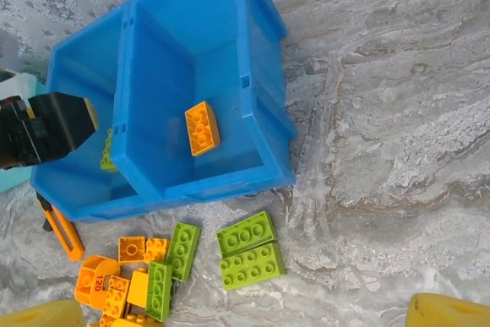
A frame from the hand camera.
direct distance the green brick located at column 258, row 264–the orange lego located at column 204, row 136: 16.6cm
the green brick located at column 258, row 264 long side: 6.6cm
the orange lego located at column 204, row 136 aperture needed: 3.8cm
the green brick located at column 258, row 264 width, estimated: 3.2cm
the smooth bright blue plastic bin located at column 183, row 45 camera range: 44.3cm
